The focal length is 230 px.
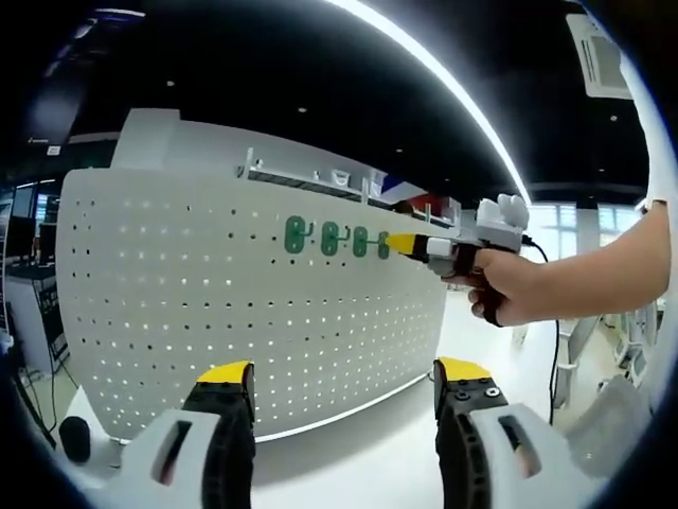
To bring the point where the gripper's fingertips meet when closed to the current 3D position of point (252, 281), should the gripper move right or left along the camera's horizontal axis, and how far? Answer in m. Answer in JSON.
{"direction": "left", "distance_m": 0.099}

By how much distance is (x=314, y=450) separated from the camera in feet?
0.81

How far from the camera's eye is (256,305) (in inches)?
9.66

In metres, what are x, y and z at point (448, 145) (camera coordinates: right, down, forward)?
(1.603, -1.696, 2.785)

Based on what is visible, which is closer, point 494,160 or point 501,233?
point 501,233

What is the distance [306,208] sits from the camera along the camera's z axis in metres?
0.27

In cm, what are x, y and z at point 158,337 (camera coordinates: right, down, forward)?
(-20.3, 8.7, 17.5)

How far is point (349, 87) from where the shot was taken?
1.87m

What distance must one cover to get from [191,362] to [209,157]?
2.79 metres

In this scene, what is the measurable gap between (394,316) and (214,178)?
0.35 meters

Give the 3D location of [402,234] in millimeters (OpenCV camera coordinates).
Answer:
(79, -32, 287)

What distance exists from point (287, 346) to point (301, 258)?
0.380ft

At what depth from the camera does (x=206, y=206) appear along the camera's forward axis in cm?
20.2

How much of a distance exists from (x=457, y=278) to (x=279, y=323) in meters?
0.24

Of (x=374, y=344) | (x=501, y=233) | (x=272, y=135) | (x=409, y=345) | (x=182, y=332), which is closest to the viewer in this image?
(x=182, y=332)

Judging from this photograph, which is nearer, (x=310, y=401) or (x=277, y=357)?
(x=277, y=357)

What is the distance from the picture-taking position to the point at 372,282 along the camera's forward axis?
13.71 inches

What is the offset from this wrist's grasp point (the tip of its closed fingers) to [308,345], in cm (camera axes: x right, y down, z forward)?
(-4.3, 6.7, 16.5)

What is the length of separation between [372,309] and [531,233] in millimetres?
5781

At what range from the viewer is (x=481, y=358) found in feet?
1.83

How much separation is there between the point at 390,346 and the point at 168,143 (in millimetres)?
2922

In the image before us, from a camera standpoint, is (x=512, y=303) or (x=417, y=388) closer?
(x=512, y=303)

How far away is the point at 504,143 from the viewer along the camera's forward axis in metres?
2.36

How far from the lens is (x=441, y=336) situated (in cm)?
78.0

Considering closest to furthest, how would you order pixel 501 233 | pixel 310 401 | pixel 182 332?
1. pixel 182 332
2. pixel 501 233
3. pixel 310 401

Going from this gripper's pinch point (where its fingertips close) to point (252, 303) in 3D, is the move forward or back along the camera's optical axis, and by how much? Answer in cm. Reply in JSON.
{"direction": "forward", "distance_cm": 11.8}

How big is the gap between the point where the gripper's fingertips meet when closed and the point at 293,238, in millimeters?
170
